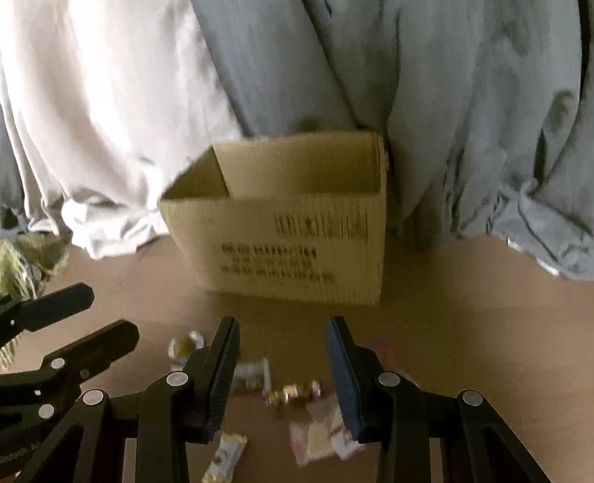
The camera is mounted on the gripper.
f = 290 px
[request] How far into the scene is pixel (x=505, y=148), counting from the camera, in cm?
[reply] 28.1 cm.
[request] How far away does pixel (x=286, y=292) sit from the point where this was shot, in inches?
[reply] 13.0 in.
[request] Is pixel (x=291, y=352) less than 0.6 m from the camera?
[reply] Yes.
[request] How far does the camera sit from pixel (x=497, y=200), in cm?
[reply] 34.0 cm.
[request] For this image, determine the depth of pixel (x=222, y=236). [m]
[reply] 0.290 m.
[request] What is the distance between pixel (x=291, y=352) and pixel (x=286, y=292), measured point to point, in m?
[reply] 0.071 m.
